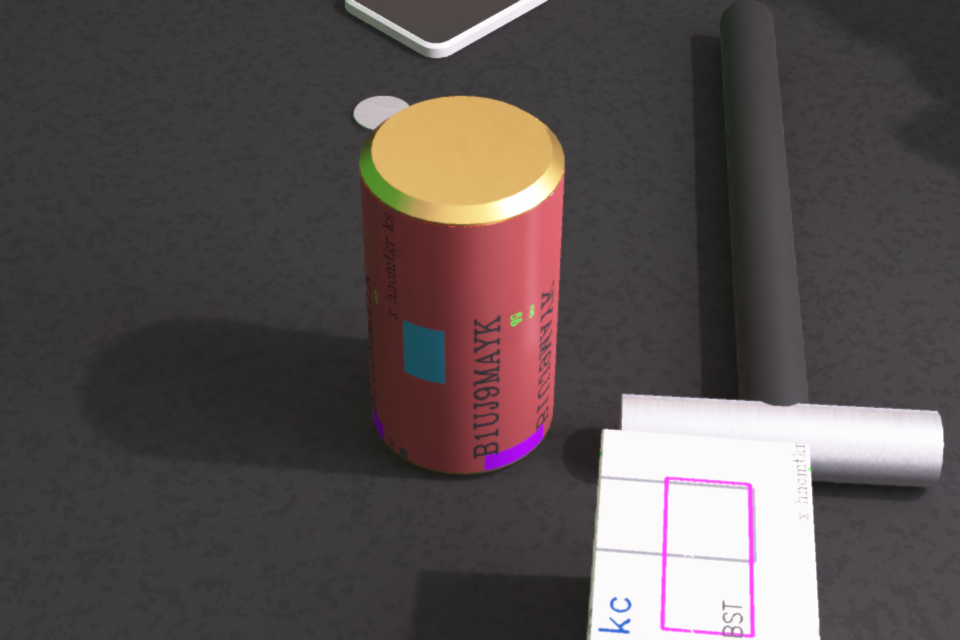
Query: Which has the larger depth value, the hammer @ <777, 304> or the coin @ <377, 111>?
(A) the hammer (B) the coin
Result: B
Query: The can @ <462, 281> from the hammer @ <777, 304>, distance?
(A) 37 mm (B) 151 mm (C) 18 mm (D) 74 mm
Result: B
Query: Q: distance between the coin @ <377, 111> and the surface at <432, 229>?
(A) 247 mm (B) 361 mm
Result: A
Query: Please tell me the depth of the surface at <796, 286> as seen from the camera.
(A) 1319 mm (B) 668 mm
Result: B
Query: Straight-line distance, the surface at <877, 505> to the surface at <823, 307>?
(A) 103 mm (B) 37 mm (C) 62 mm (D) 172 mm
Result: A
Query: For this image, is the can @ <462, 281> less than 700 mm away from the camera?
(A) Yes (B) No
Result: A
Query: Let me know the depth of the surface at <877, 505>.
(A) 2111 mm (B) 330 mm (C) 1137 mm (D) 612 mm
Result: D
